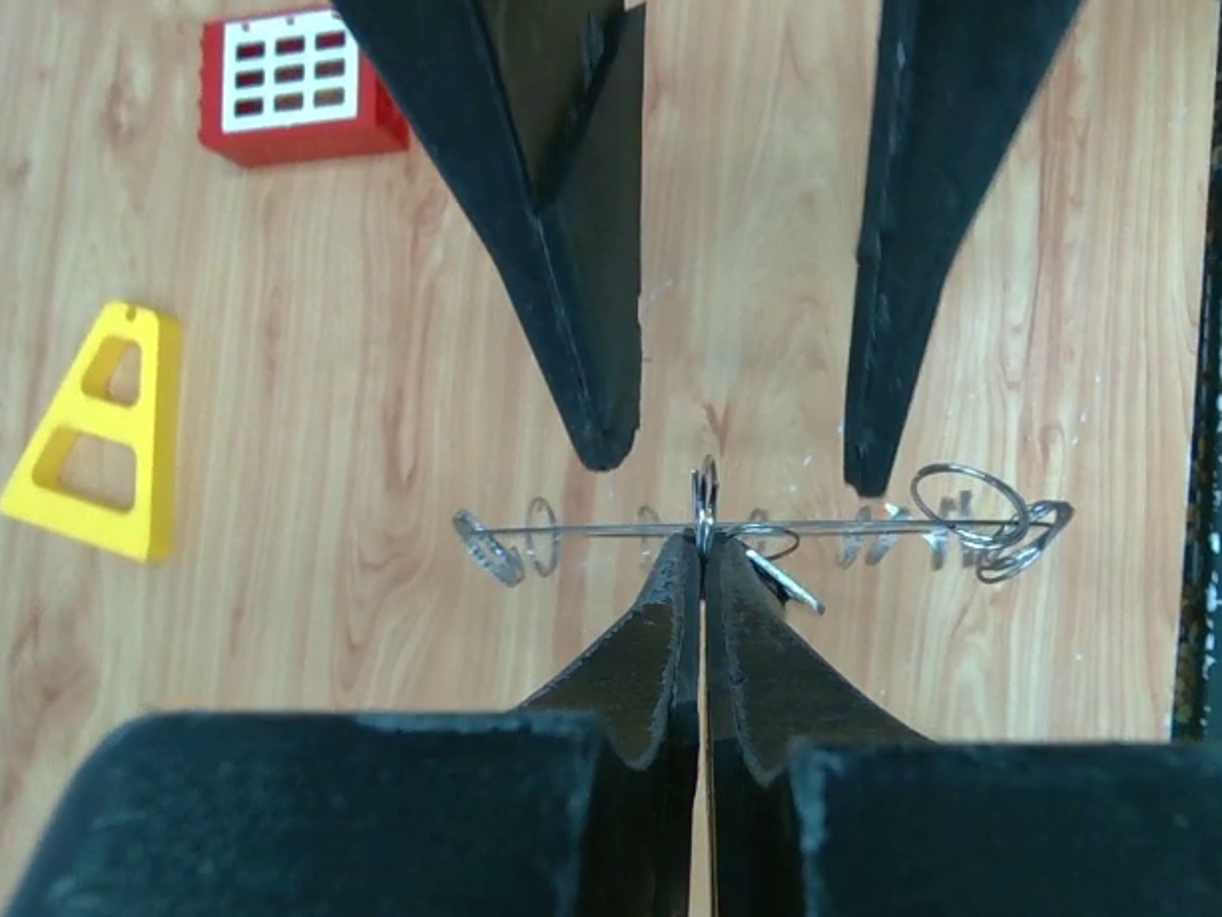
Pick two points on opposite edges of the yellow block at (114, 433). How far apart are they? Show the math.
Actual size ≈ 12.2 cm
Edges: (80, 538), (155, 313)
Size in the image = √((155 − 80)² + (538 − 313)²) = 237 px
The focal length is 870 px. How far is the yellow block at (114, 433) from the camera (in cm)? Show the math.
Depth = focal length × actual size ÷ size in the image = 870 × 12.2 ÷ 237 = 44.8 cm
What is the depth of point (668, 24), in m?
0.416
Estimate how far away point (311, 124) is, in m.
0.411
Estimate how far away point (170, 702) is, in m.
0.443
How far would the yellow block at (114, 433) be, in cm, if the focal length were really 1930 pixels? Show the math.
Depth = focal length × actual size ÷ size in the image = 1930 × 12.2 ÷ 237 = 99.4 cm
